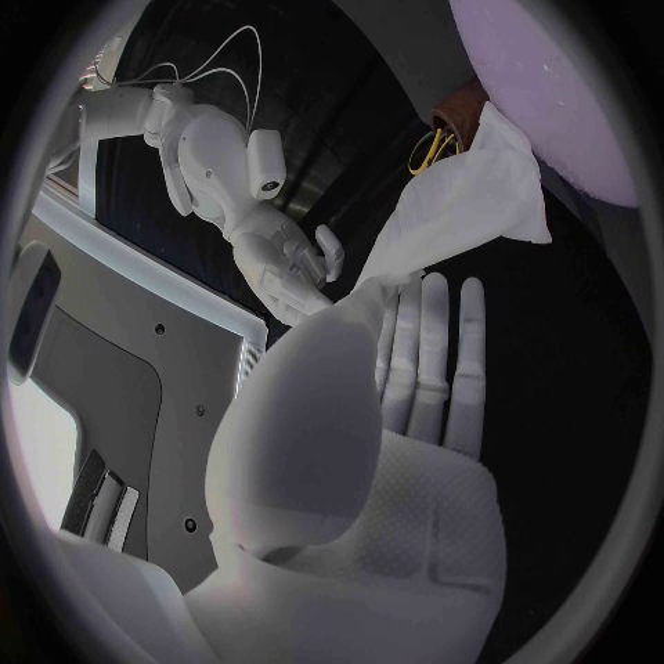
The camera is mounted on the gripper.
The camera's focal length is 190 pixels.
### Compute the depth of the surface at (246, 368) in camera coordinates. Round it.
52 in

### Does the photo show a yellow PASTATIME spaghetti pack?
no

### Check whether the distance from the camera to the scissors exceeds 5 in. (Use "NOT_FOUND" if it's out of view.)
yes

